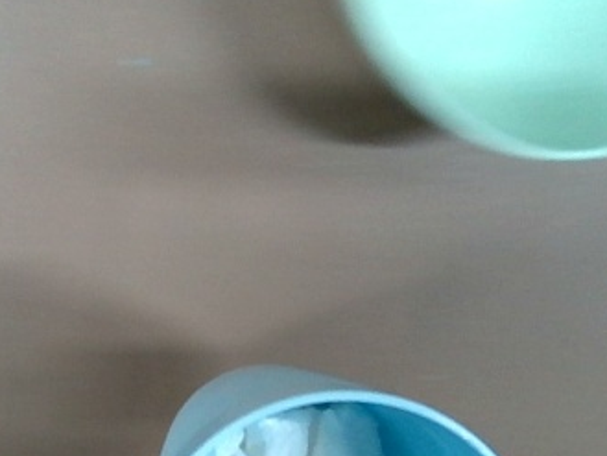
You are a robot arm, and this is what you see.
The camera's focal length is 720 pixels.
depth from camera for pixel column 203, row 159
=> 233 mm
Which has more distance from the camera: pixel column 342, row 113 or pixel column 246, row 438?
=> pixel column 342, row 113
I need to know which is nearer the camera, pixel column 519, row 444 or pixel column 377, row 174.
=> pixel column 377, row 174
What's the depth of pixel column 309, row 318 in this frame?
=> 255 mm
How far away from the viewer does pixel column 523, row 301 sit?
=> 276 mm
